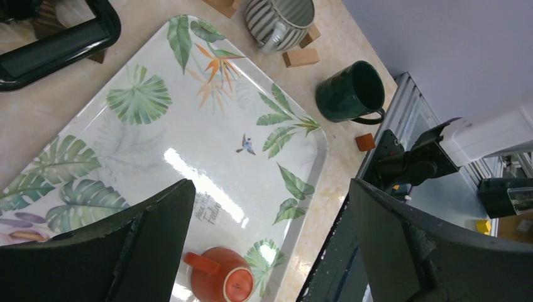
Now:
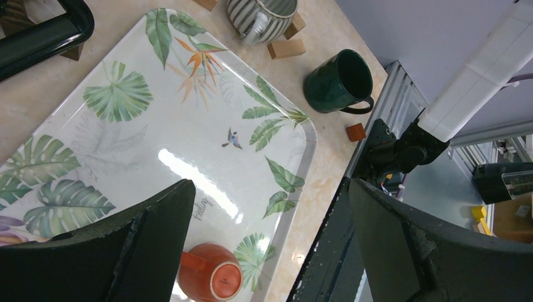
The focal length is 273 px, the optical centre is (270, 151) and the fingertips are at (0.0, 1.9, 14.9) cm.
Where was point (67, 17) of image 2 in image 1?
[97, 22]
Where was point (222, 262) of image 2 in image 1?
[236, 266]
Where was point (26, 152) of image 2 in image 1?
[51, 151]
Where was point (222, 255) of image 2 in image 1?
[235, 260]
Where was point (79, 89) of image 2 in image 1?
[103, 91]
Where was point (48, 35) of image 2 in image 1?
[78, 39]
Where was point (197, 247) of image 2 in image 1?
[209, 251]
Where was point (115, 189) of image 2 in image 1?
[133, 190]
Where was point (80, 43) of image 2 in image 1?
[107, 46]
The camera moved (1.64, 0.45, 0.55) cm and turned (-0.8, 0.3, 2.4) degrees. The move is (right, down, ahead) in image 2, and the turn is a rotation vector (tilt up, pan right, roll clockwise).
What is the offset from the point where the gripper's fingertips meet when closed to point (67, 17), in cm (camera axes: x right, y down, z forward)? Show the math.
In image 1: (97, 22)
Lens distortion: small
Corrected for the turn = (97, 22) rotated by (0.8, -0.3, -2.4) degrees = (88, 24)
Disparity in x = 88 - 67 = 21 px
Pixels from centre = 88 - 270 = -182 px
Depth = (focal length · move right - pixels from centre · move ahead) / disparity = (273 · 1.64 - (-182) · 0.55) / 21 = (447.72 - (-100.1)) / 21 = 547.82 / 21 = 26.1 cm
Right of the camera ≈ -19.8 cm
Down from the camera ≈ -12.9 cm
From the fingertips = (right, down, depth) - fingertips = (-19.8, -12.9, 26.1) - (0.0, 1.9, 14.9) = (-19.8, -14.8, 11.2) cm
Is that point where the fingertips would close? no
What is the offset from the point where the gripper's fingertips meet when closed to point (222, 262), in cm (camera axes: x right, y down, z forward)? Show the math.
In image 1: (236, 266)
Lens distortion: small
Corrected for the turn = (236, 266) rotated by (0.8, -0.3, -2.4) degrees = (239, 263)
Disparity in x = 239 - 222 = 17 px
Pixels from centre = 239 - 270 = -31 px
Depth = (focal length · move right - pixels from centre · move ahead) / disparity = (273 · 1.64 - (-31) · 0.55) / 17 = (447.72 - (-17.05)) / 17 = 464.77 / 17 = 27.3 cm
Right of the camera = (x - centre x) · depth / focal length = (222 - 270) · 27.3 / 273 = -4.8 cm
Down from the camera = (y - centre y) · depth / focal length = (262 - 151) · 27.3 / 273 = 11.1 cm
From the fingertips = (right, down, depth) - fingertips = (-4.8, 11.1, 27.3) - (0.0, 1.9, 14.9) = (-4.8, 9.2, 12.4) cm
Is that point where the fingertips would close? no
